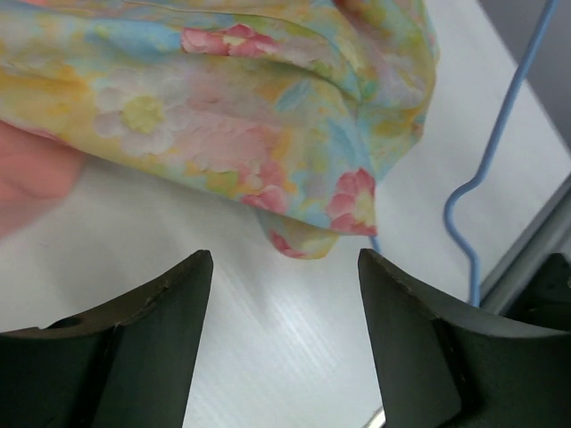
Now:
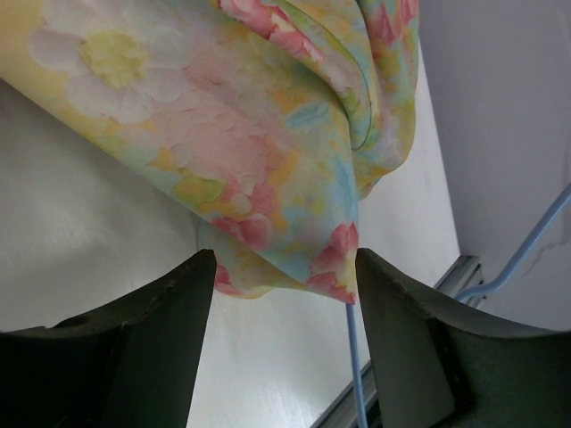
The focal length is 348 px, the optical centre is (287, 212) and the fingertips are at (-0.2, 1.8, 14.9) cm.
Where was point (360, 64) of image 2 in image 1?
[324, 34]
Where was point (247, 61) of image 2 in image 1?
[233, 74]
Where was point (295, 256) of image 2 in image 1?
[311, 209]
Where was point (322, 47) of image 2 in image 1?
[281, 38]
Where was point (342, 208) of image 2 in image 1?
[343, 159]
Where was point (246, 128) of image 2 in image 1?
[243, 125]
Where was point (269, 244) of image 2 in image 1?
[287, 205]
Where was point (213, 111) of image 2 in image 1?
[215, 123]
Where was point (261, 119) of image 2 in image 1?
[253, 114]
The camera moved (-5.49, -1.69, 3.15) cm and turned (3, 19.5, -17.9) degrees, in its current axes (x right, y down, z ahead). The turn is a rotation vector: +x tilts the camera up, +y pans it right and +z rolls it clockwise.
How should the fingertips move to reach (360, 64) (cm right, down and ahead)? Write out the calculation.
Same point in image 1: (324, 34)
Lens distortion: small
Without the rotation = (324, 34) rotated by (-3, -19.5, 17.9) degrees = (256, 58)
Parallax in x = 256 − 360 = -104 px
Pixels from centre = 256 − 287 = -31 px
Depth = (focal length × move right − pixels from centre × move ahead) / parallax = (348 × (-5.49) − (-31) × 3.15) / (-104) = (-1910.52 − (-97.65)) / (-104) = -1812.87 / (-104) = 17.4 cm
Right of the camera = (x − centre x) × depth / focal length = (360 − 287) × 17.4 / 348 = 3.6 cm
Down from the camera = (y − centre y) × depth / focal length = (64 − 212) × 17.4 / 348 = -7.4 cm
From the fingertips = (right, down, depth) − fingertips = (3.6, -7.4, 17.4) − (-0.2, 1.8, 14.9) = (3.8, -9.2, 2.5) cm
Would the fingertips close on that exact spot? no
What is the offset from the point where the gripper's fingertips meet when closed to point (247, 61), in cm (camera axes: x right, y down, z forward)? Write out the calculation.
Same point in image 1: (233, 74)
Lens distortion: small
Without the rotation = (233, 74) rotated by (-3, -19.5, 17.9) degrees = (153, 53)
Parallax in x = 153 − 247 = -94 px
Pixels from centre = 153 − 287 = -134 px
Depth = (focal length × move right − pixels from centre × move ahead) / parallax = (348 × (-5.49) − (-134) × 3.15) / (-94) = (-1910.52 − (-422.1)) / (-94) = -1488.42 / (-94) = 15.8 cm
Right of the camera = (x − centre x) × depth / focal length = (247 − 287) × 15.8 / 348 = -1.8 cm
Down from the camera = (y − centre y) × depth / focal length = (61 − 212) × 15.8 / 348 = -6.9 cm
From the fingertips = (right, down, depth) − fingertips = (-1.8, -6.9, 15.8) − (-0.2, 1.8, 14.9) = (-1.6, -8.7, 0.9) cm
Would the fingertips close on that exact spot? no
